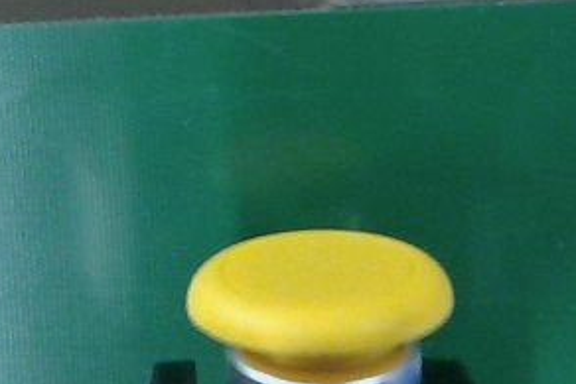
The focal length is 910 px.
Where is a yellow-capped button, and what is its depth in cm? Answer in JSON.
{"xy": [306, 304], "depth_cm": 13.8}
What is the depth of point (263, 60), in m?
0.18
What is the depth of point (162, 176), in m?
0.18
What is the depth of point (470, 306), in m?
0.18
